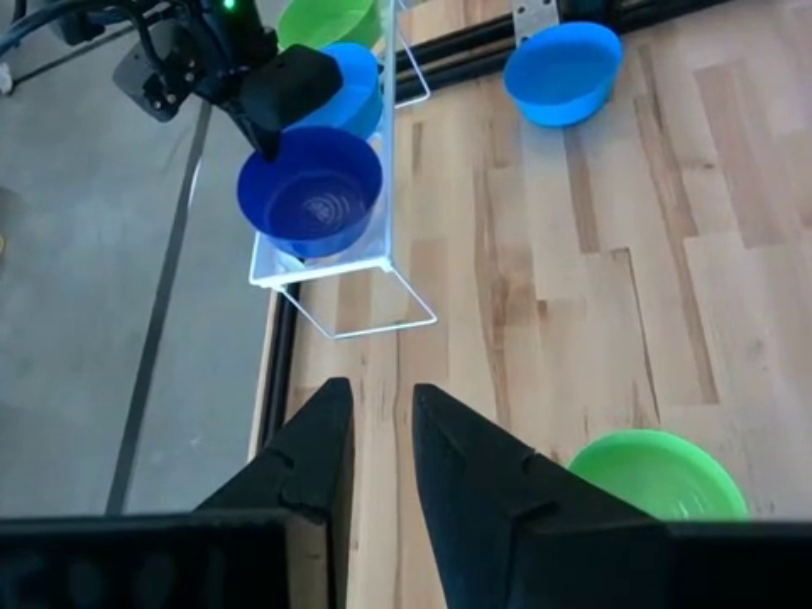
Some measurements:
lateral and vertical end effector move to the green bowl near (x=641, y=464)	Right: 9 inches and down: 8 inches
depth of the green bowl near (x=641, y=464)	17 inches
tool tip to the blue mini bowl near (x=352, y=110) along axis	17 inches
the white rack near (x=276, y=269) distance from viewpoint	19 inches
Vertical fingertip aim correction toward the blue mini bowl near (x=352, y=110) (wrist cam)	Up
